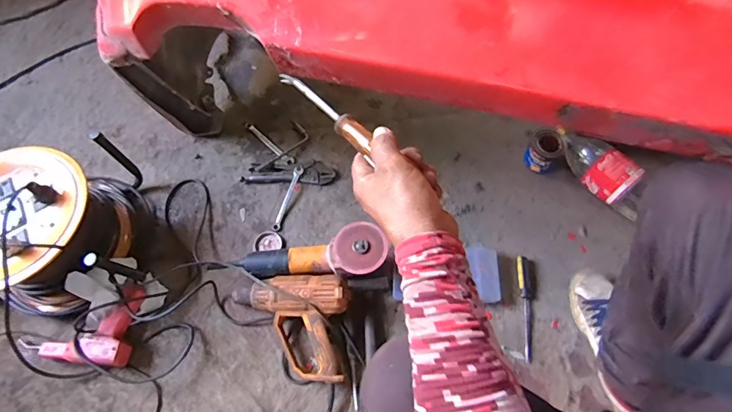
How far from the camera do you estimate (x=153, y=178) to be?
1.013 meters

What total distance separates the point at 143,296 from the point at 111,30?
0.490m

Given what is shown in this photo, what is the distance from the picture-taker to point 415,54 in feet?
1.482

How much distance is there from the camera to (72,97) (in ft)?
3.757

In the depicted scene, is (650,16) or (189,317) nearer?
(650,16)

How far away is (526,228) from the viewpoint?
36.70 inches

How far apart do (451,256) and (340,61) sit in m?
0.273

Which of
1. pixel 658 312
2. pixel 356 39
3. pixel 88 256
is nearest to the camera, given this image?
pixel 356 39

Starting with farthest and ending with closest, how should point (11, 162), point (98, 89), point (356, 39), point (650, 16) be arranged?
1. point (98, 89)
2. point (11, 162)
3. point (356, 39)
4. point (650, 16)

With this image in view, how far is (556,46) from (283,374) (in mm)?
716

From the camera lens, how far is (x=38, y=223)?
0.781m

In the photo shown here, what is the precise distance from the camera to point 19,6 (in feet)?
4.343

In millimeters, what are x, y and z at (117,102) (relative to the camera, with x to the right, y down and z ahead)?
(-661, -276, 1134)

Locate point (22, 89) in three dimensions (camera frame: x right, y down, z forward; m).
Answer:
(-0.944, -0.322, 1.174)

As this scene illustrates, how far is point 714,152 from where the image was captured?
433mm

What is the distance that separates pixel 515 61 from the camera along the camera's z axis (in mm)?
428

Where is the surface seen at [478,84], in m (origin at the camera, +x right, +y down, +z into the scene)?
(0.120, -0.129, 0.452)

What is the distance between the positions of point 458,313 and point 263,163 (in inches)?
30.65

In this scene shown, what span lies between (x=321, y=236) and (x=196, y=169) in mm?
359

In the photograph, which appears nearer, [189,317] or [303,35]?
[303,35]

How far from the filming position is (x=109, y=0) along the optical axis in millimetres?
602

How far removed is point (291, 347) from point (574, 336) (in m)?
0.543

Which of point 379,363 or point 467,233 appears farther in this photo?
point 467,233
